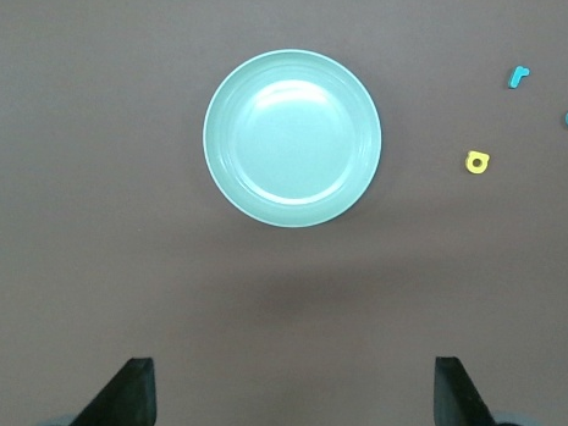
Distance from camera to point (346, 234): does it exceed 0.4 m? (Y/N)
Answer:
Y
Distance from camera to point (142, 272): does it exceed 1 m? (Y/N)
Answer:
N
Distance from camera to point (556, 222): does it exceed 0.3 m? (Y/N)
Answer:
Y
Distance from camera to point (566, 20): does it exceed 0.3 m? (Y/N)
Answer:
Y
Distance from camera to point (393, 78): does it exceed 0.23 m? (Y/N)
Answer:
Y
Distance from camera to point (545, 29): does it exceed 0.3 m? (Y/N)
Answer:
Y
